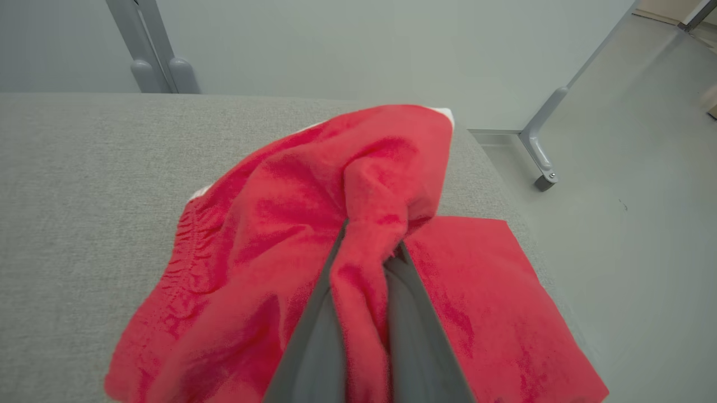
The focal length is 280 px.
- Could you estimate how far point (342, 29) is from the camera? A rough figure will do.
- 54 centimeters
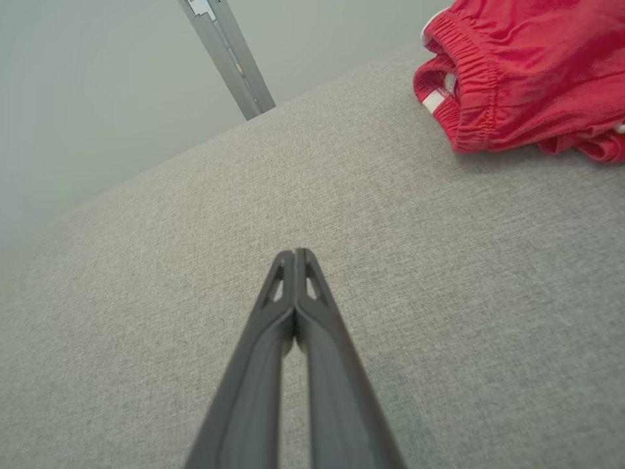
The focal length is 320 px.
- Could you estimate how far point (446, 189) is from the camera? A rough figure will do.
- 20 centimeters
